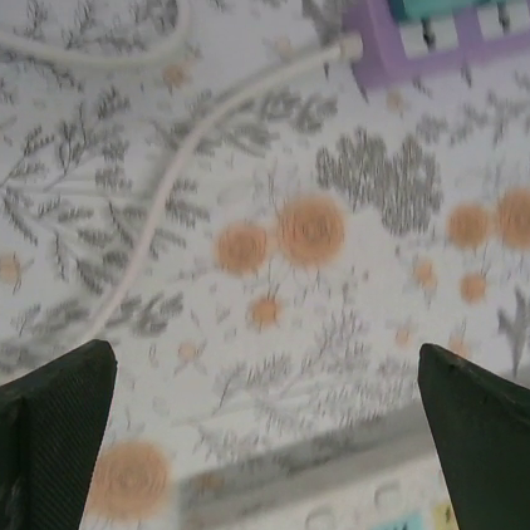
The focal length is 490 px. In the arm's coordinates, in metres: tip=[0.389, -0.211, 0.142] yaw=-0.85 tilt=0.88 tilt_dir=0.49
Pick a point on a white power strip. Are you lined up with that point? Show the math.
White power strip: at (363, 521)
Going straight down, the gripper lands at: (204, 318)
Offset right in the image ≈ 0.085 m
Offset up in the image ≈ -0.115 m
Image right, in the arm's axes = (cos(yaw), sin(yaw)) = (cos(-0.85), sin(-0.85)) = (0.660, -0.751)
Image up, in the arm's axes = (-sin(yaw), cos(yaw)) = (0.751, 0.660)
Move = offset right × image right + offset up × image up = 0.085 × (0.660, -0.751) + (-0.115) × (0.751, 0.660) = (-0.030, -0.140) m
Goal = tip + move = (0.389, -0.211) + (-0.030, -0.140) = (0.359, -0.351) m
Length of the move = √((-0.030)² + (-0.140)²) = 0.143 m
Lined up (within 0.02 m)? 0.143 ≥ 0.02, so no
